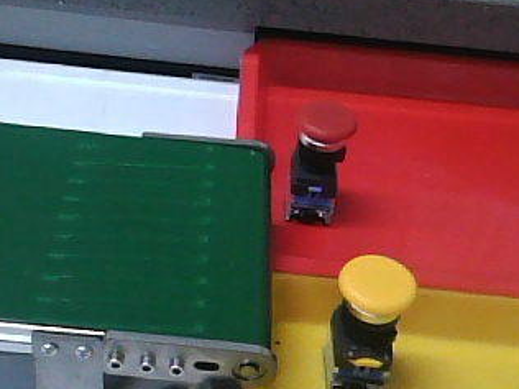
is the yellow button thinner than 2 cm across
=> No
which is nearer, the yellow button or the red tray
=> The yellow button sits closer.
Not the pixel distance, the real one: how far is the yellow button at (378, 286) from the red tray at (509, 178)?
=> 24.1 cm
